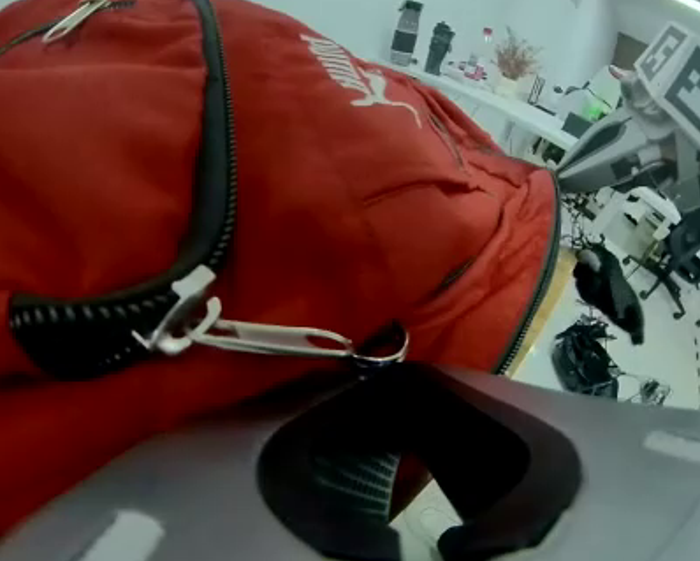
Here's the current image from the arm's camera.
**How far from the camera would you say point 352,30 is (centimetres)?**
71.7

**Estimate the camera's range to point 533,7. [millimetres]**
796

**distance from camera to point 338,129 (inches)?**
4.0

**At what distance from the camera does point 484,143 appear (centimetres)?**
26.6

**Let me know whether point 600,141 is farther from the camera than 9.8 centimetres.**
Yep.

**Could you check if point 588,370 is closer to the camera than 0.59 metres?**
Nope.

